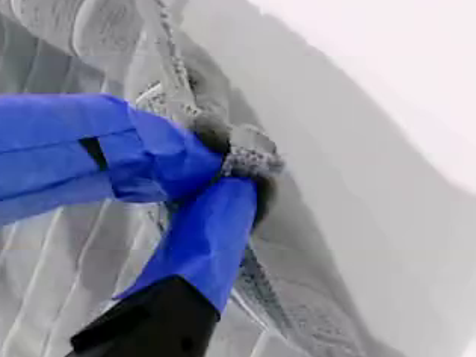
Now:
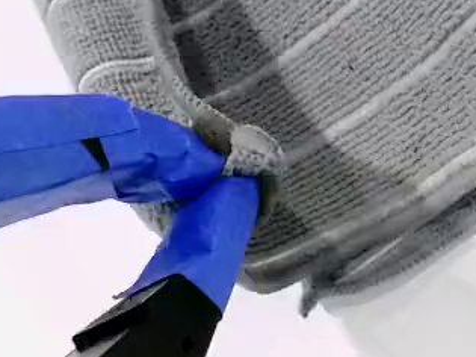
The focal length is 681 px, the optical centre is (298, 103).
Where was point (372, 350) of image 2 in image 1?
out of view
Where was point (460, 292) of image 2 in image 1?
out of view
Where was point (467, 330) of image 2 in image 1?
out of view
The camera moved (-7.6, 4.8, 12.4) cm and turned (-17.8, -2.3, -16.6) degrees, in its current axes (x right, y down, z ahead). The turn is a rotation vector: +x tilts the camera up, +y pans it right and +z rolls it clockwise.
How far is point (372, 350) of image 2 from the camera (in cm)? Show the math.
In image 1: out of view, so can't triangulate
Depth ≈ 20.0 cm
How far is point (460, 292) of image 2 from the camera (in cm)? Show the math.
In image 1: out of view, so can't triangulate
Depth ≈ 18.1 cm
